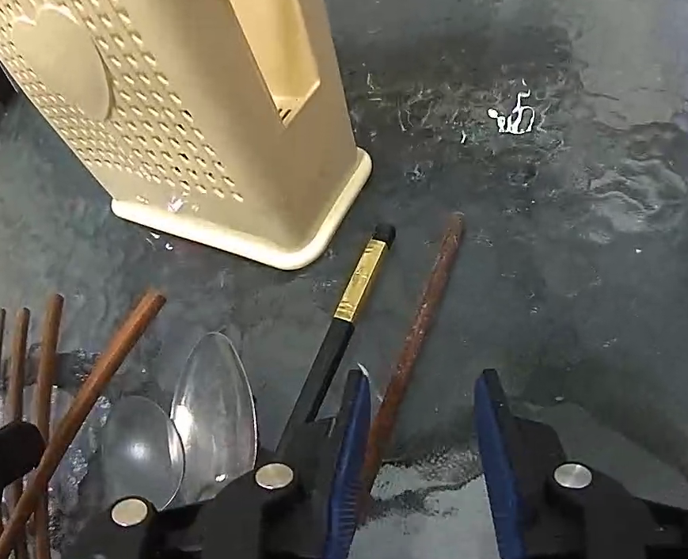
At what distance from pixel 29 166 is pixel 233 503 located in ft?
1.159

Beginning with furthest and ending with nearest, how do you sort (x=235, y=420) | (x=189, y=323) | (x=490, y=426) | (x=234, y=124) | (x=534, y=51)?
(x=534, y=51) → (x=189, y=323) → (x=235, y=420) → (x=234, y=124) → (x=490, y=426)

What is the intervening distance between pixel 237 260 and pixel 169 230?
0.041m

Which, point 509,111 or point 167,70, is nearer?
point 167,70

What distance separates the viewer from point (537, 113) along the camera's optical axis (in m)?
0.199

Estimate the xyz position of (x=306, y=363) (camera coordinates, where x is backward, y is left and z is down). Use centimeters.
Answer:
(-16.4, 1.3, 2.8)

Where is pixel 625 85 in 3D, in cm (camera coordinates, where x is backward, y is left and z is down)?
(-19.7, -13.6, -9.6)

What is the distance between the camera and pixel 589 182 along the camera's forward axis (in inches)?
6.76

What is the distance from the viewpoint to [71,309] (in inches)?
8.36

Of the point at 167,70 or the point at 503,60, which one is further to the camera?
the point at 503,60

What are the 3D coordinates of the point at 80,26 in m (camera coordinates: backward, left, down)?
(-0.108, 0.077, -0.068)

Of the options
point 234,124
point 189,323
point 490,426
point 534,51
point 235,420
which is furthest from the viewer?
point 534,51

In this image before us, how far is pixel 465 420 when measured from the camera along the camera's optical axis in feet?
0.455

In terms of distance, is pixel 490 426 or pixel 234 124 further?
pixel 234 124

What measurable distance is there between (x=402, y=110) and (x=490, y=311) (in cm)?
11.6

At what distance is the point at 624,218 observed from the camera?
0.521 feet

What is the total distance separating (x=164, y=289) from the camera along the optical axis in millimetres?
201

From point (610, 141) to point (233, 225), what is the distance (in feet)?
0.522

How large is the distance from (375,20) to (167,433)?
0.266 m

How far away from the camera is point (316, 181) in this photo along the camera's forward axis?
0.173 metres

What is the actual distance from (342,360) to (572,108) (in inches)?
6.01

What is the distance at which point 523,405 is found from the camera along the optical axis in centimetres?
13.6

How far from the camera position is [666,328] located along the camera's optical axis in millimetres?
133
